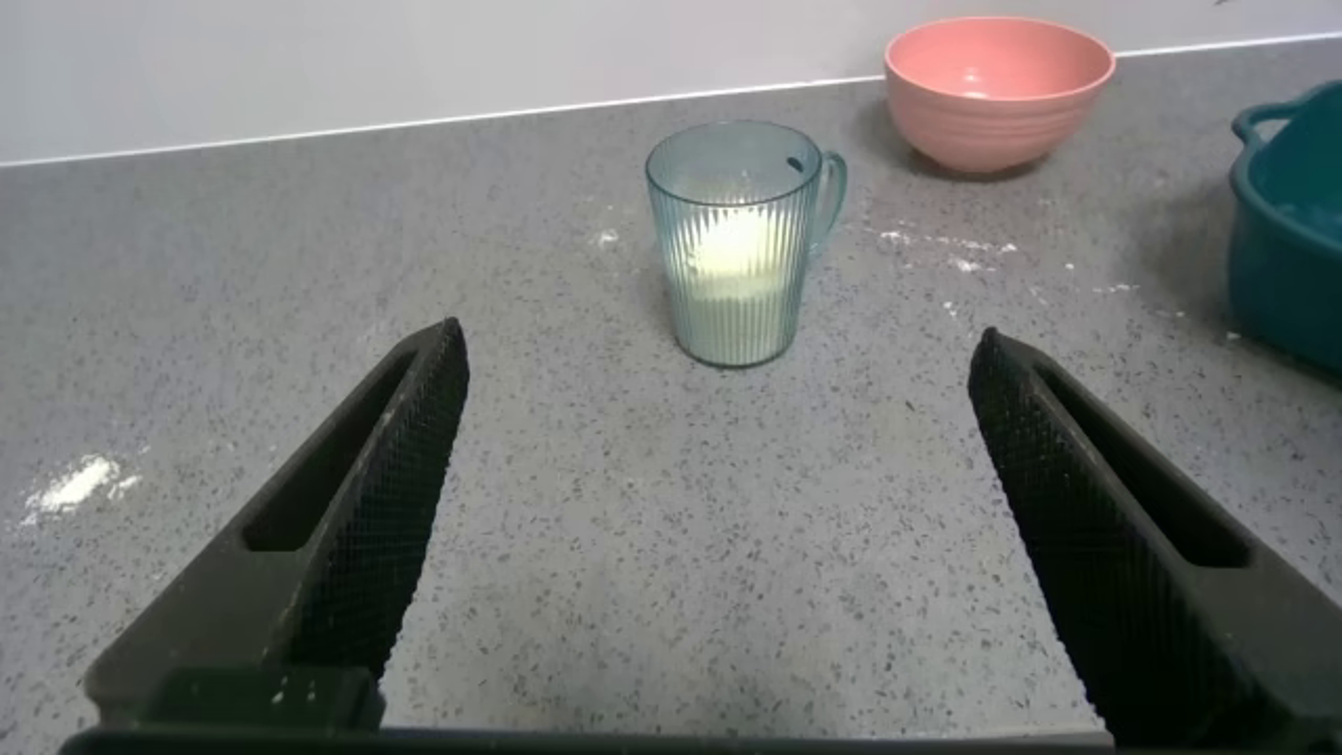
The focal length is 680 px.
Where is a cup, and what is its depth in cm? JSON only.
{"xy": [732, 240], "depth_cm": 30.9}
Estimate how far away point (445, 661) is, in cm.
27.2
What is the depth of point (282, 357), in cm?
41.8
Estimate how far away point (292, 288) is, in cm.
46.9
